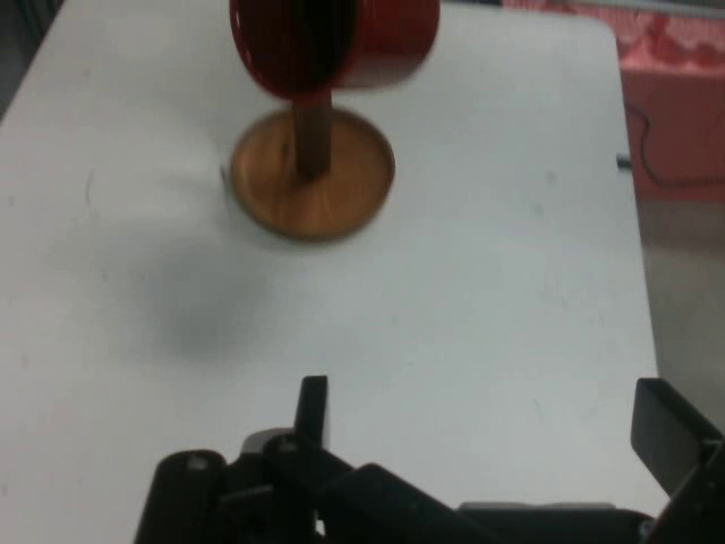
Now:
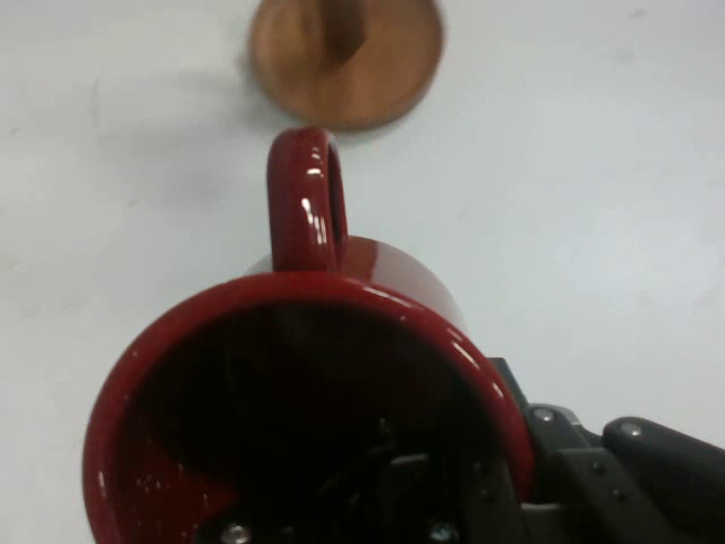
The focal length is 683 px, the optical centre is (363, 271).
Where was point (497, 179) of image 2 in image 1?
[428, 292]
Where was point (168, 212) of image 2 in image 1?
[138, 289]
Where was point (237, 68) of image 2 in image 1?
[218, 181]
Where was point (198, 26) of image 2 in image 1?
[190, 145]
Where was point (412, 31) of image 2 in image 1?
[369, 170]
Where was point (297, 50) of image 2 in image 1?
[271, 172]
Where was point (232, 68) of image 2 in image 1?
[214, 180]
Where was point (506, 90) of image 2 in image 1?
[441, 224]
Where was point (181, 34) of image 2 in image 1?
[174, 149]
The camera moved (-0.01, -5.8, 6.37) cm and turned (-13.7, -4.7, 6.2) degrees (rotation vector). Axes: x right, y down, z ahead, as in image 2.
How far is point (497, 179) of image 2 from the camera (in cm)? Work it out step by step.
Same point in image 1: (428, 292)
Lens distortion: small
Corrected for the turn = (428, 292) rotated by (13.7, 4.7, -6.2) degrees = (480, 115)
Disparity in y = 115 - 179 = -64 px
Pixels from centre = 115 - 271 = -156 px
Depth = (focal length · move down - pixels from centre · move ahead) / disparity = (683 · (-5.8) - (-156) · 6.37) / (-64) = (-3961.4 - (-993.72)) / (-64) = -2967.68 / (-64) = 46.4 cm
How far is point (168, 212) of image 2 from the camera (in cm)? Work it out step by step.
Same point in image 1: (138, 289)
Lens distortion: small
Corrected for the turn = (138, 289) rotated by (13.7, 4.7, -6.2) degrees = (190, 147)
Disparity in y = 147 - 212 = -65 px
Pixels from centre = 147 - 271 = -124 px
Depth = (focal length · move down - pixels from centre · move ahead) / disparity = (683 · (-5.8) - (-124) · 6.37) / (-65) = (-3961.4 - (-789.88)) / (-65) = -3171.52 / (-65) = 48.8 cm
